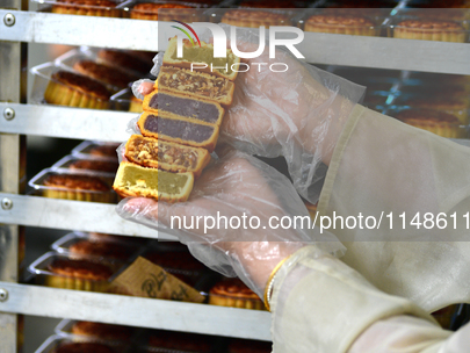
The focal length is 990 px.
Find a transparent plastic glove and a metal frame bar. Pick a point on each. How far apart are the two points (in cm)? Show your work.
Transparent plastic glove: pixel (236, 218), depth: about 74.6 cm
Metal frame bar: pixel (134, 311), depth: about 89.7 cm
Gap in the image plane: about 12.8 cm
Depth gap = 89.7 - 74.6 = 15.1 cm
Distance = sqrt(gap in the image plane^2 + depth gap^2) = sqrt(12.8^2 + 15.1^2) = 19.8 cm
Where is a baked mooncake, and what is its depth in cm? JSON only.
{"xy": [165, 155], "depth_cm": 75.3}
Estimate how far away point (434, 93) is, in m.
0.905
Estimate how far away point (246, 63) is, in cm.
77.2
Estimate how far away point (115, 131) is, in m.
0.885
